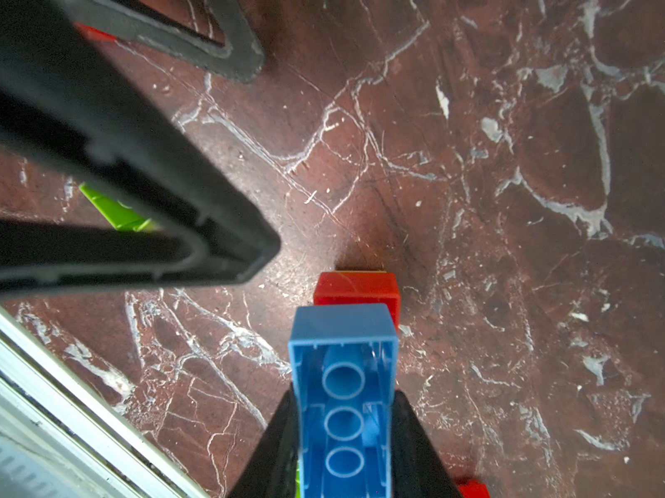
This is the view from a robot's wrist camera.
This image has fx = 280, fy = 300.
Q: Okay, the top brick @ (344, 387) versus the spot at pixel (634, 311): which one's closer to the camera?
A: That's the top brick @ (344, 387).
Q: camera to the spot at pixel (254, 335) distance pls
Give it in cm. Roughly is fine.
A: 19 centimeters, roughly.
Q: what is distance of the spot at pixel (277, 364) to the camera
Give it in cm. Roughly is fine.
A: 19 centimeters from the camera.
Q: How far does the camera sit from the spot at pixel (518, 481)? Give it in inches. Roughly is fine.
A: Maybe 8 inches.
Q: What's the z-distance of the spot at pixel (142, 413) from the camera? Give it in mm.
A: The depth is 219 millimeters.
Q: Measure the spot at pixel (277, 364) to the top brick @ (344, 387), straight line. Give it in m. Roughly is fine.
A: It's about 0.12 meters.
